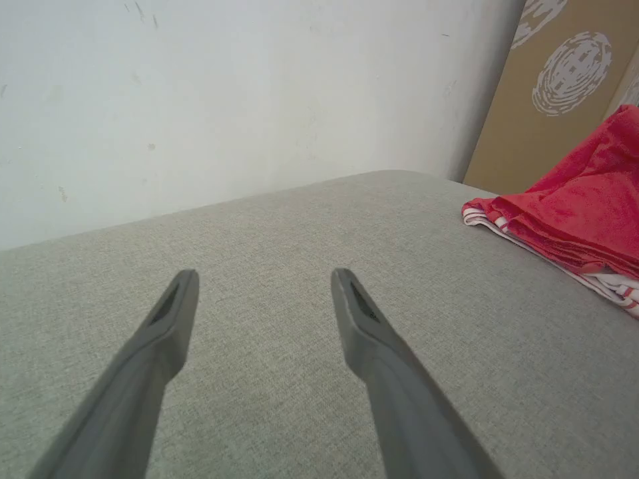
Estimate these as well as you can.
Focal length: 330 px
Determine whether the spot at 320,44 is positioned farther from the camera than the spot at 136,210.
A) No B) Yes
B)
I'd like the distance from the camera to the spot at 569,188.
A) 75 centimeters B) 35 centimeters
B)
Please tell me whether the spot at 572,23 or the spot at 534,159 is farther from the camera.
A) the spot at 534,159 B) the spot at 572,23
A)
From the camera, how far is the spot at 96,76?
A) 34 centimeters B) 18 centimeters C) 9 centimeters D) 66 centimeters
A)
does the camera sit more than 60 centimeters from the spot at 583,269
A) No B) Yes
A)
